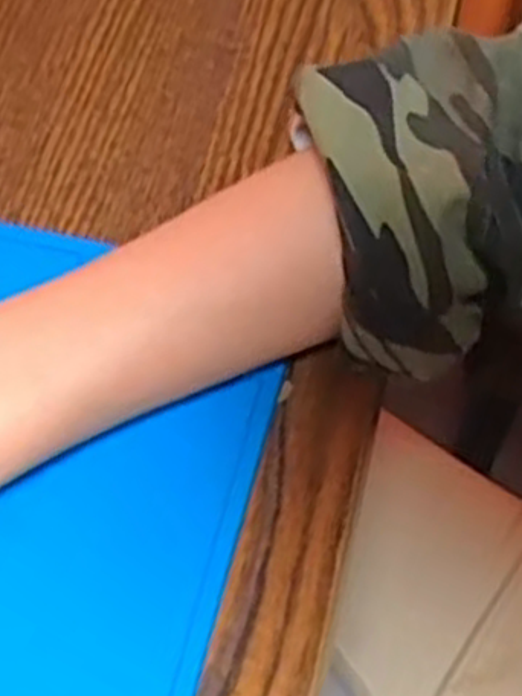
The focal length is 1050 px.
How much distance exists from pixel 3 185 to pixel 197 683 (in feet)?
0.589

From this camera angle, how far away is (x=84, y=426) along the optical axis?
0.288 m

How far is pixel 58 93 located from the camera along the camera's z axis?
382 mm

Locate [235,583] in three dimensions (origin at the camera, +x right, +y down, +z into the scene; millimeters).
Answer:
(-6, 64, 290)

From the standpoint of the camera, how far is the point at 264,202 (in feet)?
0.978

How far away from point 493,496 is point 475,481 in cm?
1.3

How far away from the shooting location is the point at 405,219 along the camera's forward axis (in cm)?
27.9

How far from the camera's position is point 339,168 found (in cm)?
29.0

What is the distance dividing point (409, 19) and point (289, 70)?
5.4 cm

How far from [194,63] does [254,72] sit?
23 millimetres

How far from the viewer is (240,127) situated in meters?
0.370

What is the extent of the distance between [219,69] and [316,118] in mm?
98

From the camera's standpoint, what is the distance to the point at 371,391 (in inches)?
12.49

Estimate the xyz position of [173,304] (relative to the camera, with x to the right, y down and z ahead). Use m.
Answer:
(-0.023, -0.012, 0.287)

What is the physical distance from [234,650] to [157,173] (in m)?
0.164

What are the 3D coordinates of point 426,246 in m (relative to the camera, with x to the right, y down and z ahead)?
(0.045, -0.027, 0.281)

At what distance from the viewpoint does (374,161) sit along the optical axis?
28.6cm

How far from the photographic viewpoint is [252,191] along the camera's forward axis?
0.302 meters
